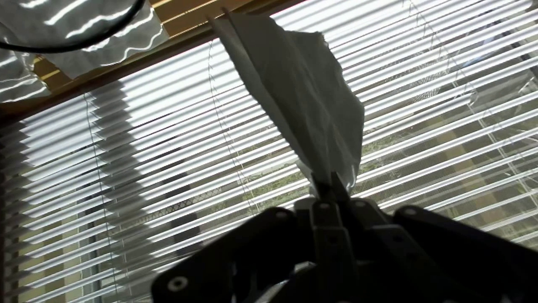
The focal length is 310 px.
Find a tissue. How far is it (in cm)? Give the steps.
Pixel: (309, 93)
Endpoints: (257, 15), (355, 182)
Apparent span = √((355 − 257)² + (182 − 15)²) = 194 px
Real span ≈ 9.9 cm
Distance = focal length × real span / apparent span = 310 × 9.9 / 194 = 15.8 cm
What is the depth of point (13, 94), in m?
0.470
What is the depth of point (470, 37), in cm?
44.1
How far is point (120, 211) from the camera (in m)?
0.461
